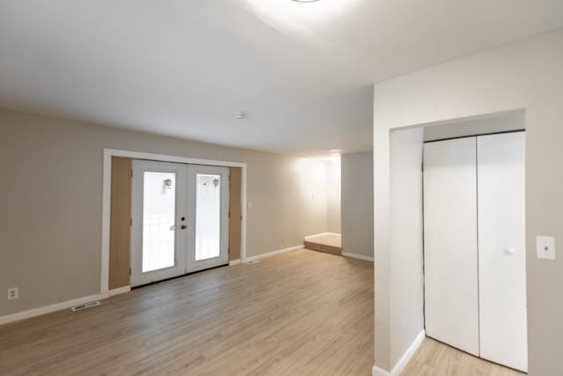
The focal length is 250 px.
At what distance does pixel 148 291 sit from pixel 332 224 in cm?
545

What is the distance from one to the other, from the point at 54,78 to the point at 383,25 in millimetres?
2585

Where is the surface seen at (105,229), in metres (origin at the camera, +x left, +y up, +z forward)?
(2.58, -0.60, 3.69)

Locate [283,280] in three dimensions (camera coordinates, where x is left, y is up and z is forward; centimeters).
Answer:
(-4, -164, 447)

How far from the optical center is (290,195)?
6.67 meters

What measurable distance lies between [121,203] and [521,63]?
4.69 m

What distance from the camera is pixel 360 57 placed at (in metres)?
1.76

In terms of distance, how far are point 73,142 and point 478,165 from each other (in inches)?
190

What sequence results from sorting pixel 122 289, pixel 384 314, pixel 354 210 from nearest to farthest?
pixel 384 314
pixel 122 289
pixel 354 210

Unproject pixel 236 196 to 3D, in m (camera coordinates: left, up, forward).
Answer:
(0.99, -0.19, 5.51)

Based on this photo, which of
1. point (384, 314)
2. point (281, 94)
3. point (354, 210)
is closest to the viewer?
point (384, 314)

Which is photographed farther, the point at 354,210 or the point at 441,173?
the point at 354,210

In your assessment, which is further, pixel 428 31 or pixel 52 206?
pixel 52 206

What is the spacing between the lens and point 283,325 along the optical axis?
297 centimetres

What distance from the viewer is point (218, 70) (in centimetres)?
196

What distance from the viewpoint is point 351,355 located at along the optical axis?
95.6 inches

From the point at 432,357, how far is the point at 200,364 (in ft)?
7.09

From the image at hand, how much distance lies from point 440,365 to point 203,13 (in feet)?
10.6

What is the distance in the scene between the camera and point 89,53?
1729 millimetres

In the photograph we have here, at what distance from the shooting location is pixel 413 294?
8.11ft

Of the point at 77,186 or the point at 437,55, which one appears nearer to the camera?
the point at 437,55

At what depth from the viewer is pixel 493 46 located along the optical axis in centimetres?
160

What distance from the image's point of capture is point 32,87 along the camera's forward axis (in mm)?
2320
